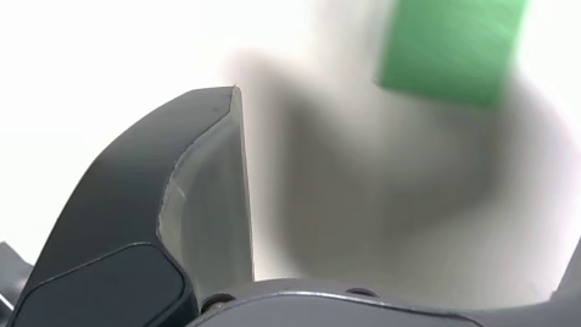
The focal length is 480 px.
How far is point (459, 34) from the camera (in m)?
0.150
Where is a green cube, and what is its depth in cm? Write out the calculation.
Pixel: (452, 34)
Opposite edges: (388, 27), (513, 50)
Size in pixels = √((513 − 388)² + (50 − 27)²) = 127 px
Physical size ≈ 3.8 cm
Depth = focal length × physical size / size in pixels = 480 × 3.8 / 127 = 14.4 cm
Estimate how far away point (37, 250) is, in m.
0.310
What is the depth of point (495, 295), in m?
0.214
